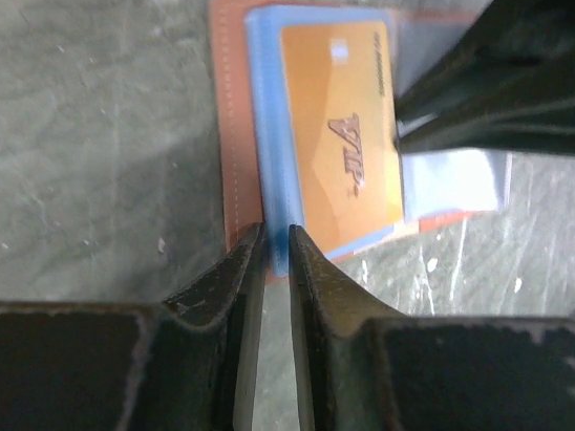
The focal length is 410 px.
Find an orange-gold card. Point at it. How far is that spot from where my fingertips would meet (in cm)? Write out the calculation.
Where the fingertips would meet: pixel (283, 233), depth ≈ 14.9 cm
Orange-gold card: pixel (336, 63), depth ≈ 15.5 cm
Ahead = object depth − fingertip depth = 15.5 − 14.9 = 0.6 cm
Right of the fingertips ≈ 2.0 cm
Down from the fingertips ≈ -6.4 cm
Distance = √(ahead² + right² + down²) = √(0.6² + 2.0² + (-6.4)²) = 6.7 cm
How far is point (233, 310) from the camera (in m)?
0.076
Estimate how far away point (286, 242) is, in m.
0.155
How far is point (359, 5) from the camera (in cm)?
17.1
